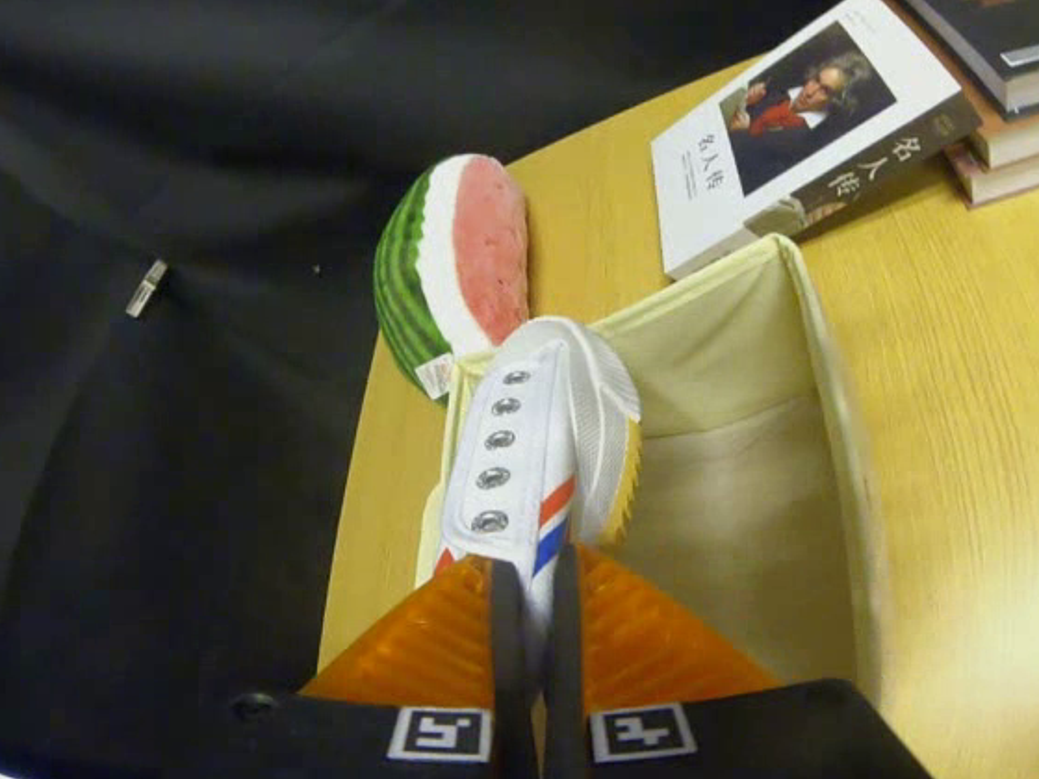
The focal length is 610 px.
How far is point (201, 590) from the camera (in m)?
0.683
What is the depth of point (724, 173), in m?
0.446
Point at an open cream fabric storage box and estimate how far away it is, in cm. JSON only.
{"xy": [806, 485], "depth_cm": 33.5}
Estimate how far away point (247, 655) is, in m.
0.675
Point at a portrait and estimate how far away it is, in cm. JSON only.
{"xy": [806, 130], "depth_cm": 38.7}
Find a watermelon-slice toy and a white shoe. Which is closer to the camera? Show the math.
Watermelon-slice toy: pixel (455, 269), depth ≈ 49.2 cm
White shoe: pixel (535, 446), depth ≈ 15.1 cm
Compare the depths: 15.1 < 49.2
Answer: white shoe
